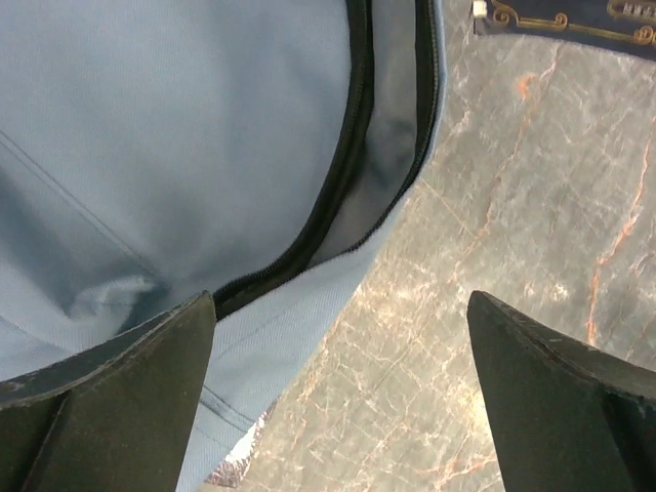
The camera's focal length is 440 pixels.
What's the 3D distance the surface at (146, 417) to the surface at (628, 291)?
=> 385 millimetres
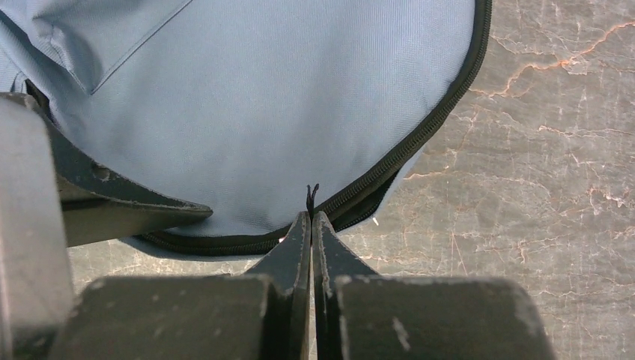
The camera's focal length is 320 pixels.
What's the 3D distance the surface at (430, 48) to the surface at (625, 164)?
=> 267 millimetres
